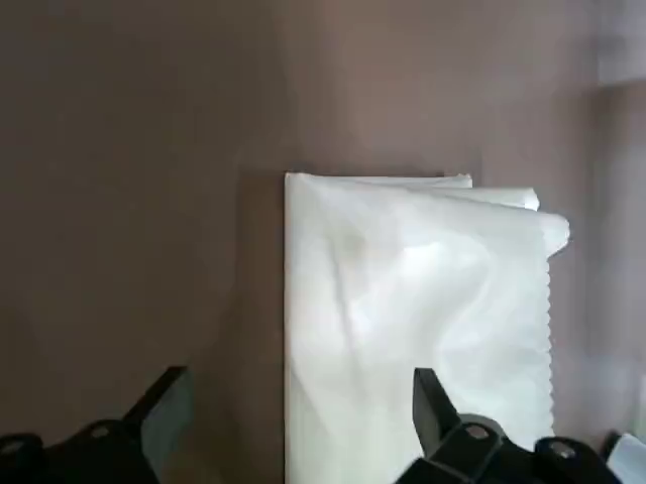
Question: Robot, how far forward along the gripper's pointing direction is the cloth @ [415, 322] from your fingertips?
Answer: 6.4 centimeters

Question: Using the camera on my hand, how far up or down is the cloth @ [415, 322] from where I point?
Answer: 0.1 centimeters up

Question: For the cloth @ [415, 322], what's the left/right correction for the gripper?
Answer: 5.8 centimeters to the right

